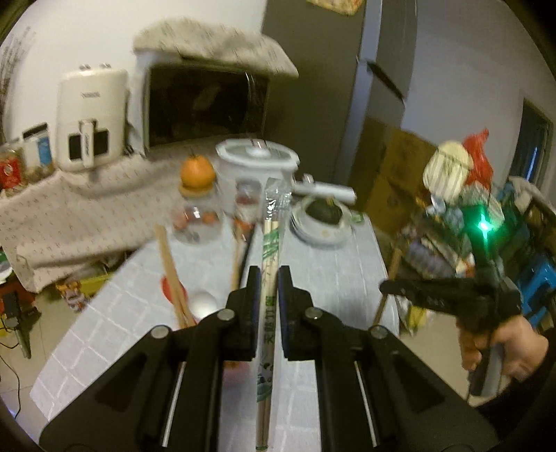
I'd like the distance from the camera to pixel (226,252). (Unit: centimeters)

approximately 48.5 cm

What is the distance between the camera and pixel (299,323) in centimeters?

approximately 8.0 cm

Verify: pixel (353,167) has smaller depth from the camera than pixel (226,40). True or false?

false

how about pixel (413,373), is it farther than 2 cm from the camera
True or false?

true

